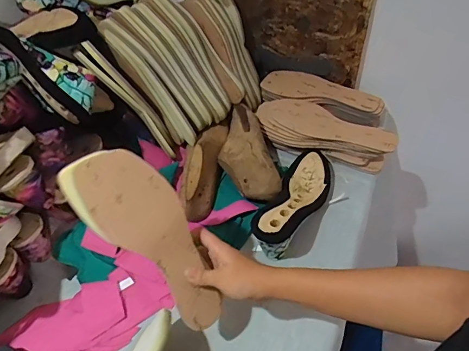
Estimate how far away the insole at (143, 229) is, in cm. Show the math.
Endpoints: (66, 166), (219, 316)
Real span ≈ 24.7 cm
Span in pixels = √((219 − 66)² + (316 − 166)²) = 214 px
Focal length ≈ 400 px
Depth = focal length × real span / span in pixels = 400 × 24.7 / 214 = 46.2 cm
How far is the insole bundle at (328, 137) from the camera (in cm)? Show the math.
Endpoints: (256, 114), (395, 151)
Real span ≈ 28.0 cm
Span in pixels = √((395 − 256)² + (151 − 114)²) = 144 px
Depth = focal length × real span / span in pixels = 400 × 28.0 / 144 = 77.8 cm
